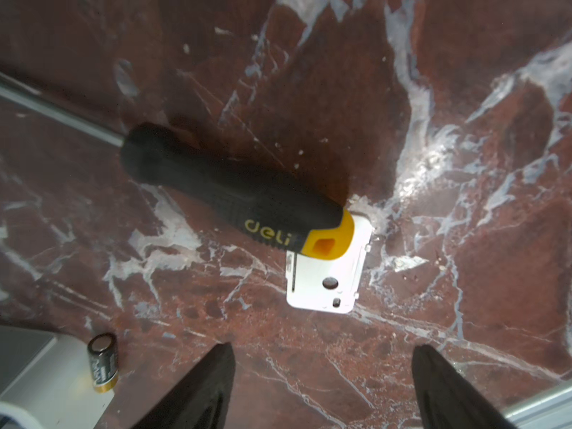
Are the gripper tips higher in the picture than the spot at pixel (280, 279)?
no
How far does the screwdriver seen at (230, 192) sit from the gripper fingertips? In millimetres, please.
67 mm
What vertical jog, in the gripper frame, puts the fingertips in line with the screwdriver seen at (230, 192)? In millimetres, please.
up: 57 mm
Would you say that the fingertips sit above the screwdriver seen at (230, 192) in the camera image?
no
